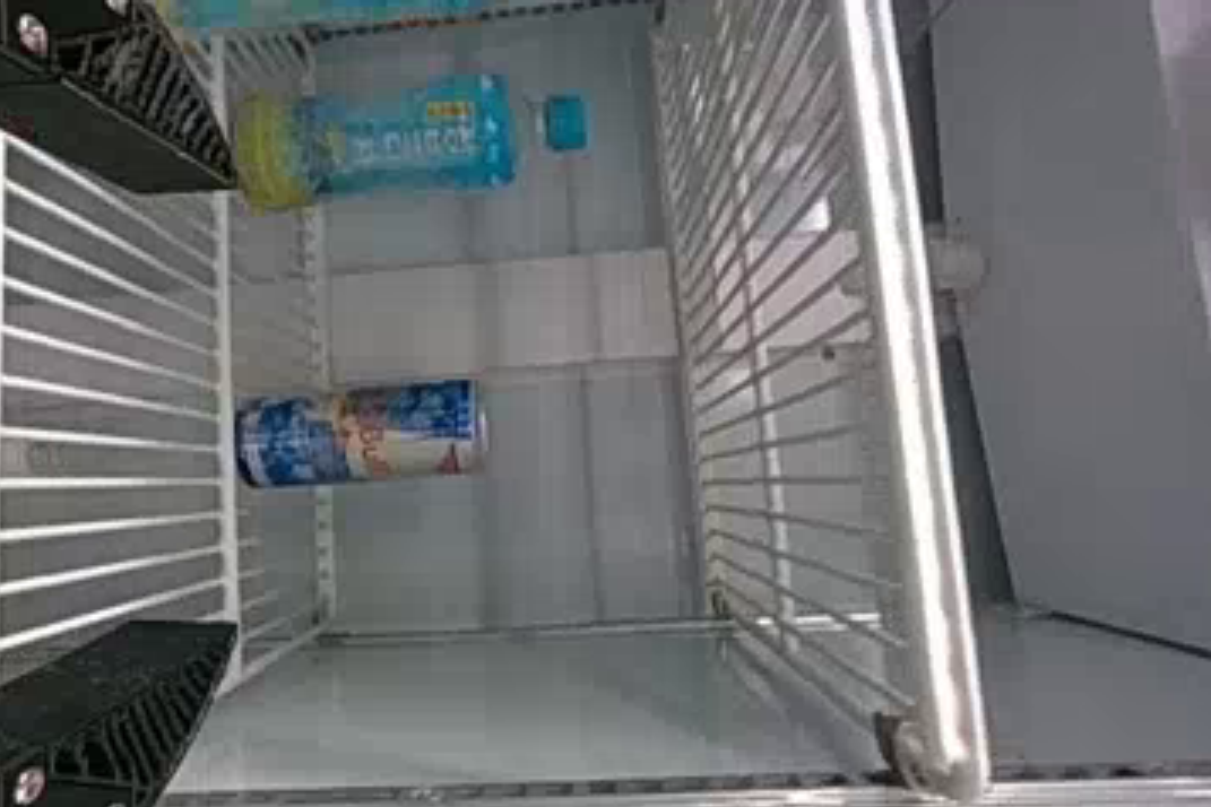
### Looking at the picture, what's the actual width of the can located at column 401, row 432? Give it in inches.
About 1.9 in, judging by the image.

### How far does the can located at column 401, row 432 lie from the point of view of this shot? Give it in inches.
15.3 in, roughly.

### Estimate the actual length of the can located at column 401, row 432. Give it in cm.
It comes to about 13.2 cm.

